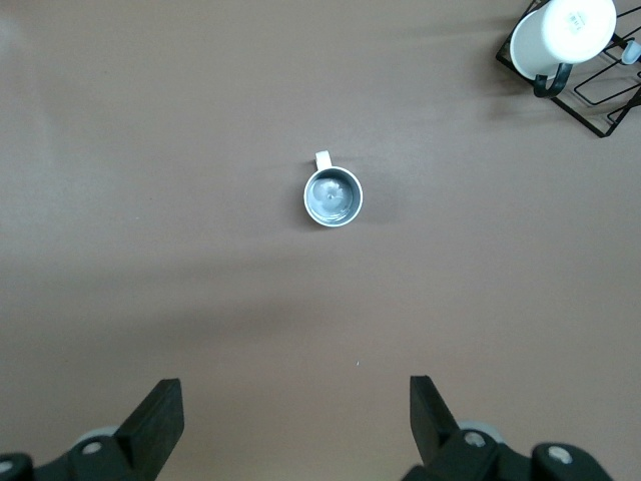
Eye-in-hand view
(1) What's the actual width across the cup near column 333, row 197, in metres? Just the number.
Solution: 0.086
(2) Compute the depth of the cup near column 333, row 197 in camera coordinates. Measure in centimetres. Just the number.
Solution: 61.3
